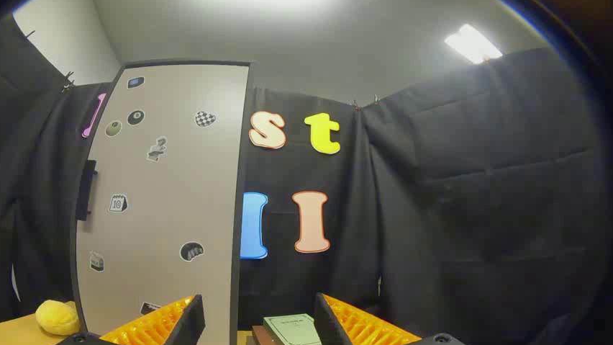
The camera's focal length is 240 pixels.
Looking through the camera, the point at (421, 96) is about 96.9 centimetres away.
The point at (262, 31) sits 181.6 centimetres from the camera.
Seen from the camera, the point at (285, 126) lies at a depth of 114.4 centimetres.
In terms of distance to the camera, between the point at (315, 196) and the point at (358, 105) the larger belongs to the point at (358, 105).
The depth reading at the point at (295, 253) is 99.1 centimetres.
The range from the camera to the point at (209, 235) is 38.5 centimetres.
